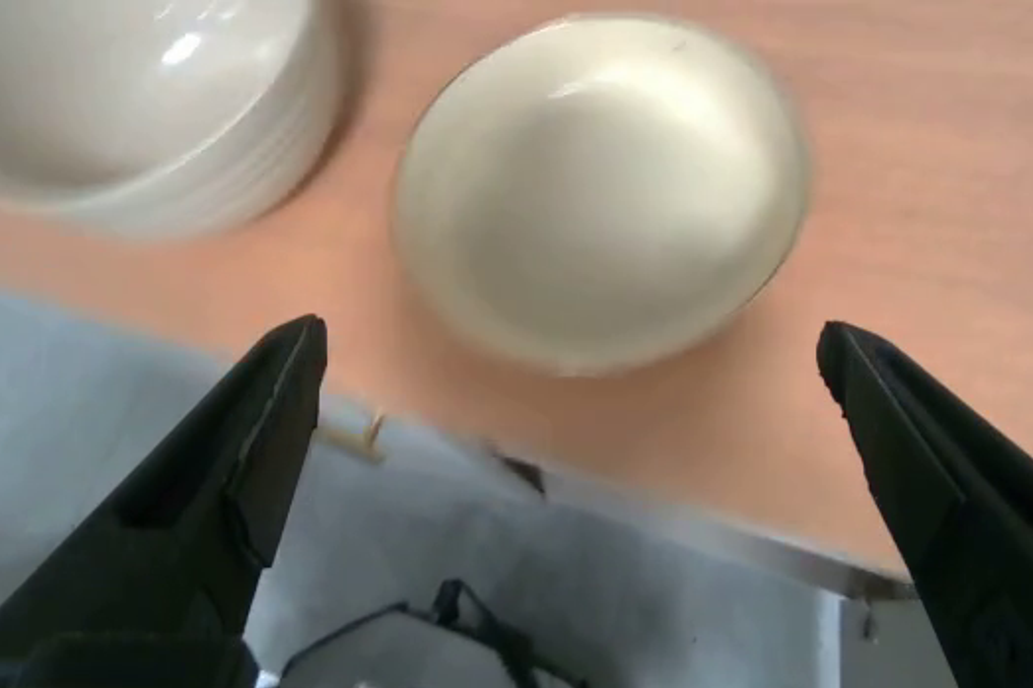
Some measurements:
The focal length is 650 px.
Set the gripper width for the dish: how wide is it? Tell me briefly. The physical width of the dish comes out to 149 mm.
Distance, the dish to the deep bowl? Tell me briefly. The straight-line distance between the dish and the deep bowl is 201 mm.
